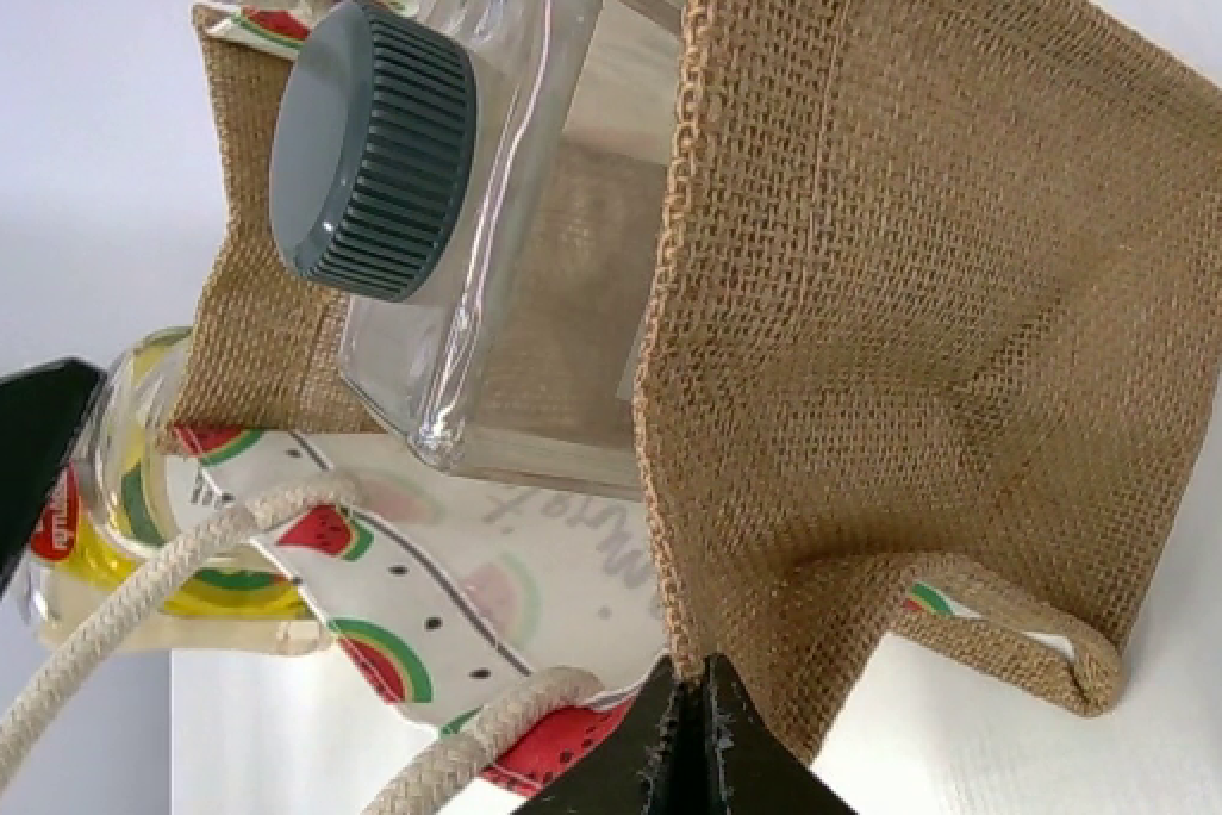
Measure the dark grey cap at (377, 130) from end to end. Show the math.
Actual size ~ 3.5 cm
Edge pixels: (334, 284), (409, 21)
Size in the image = sqrt((409 - 334)**2 + (284 - 21)**2) = 273 px
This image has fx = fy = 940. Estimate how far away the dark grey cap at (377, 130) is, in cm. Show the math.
Depth = focal length * actual size / size in the image = 940 * 3.5 / 273 = 12.1 cm
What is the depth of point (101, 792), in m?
0.86
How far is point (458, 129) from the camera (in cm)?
11.9
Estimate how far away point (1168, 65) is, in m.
0.17
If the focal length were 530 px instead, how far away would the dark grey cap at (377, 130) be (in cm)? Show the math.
Depth = focal length * actual size / size in the image = 530 * 3.5 / 273 = 6.8 cm
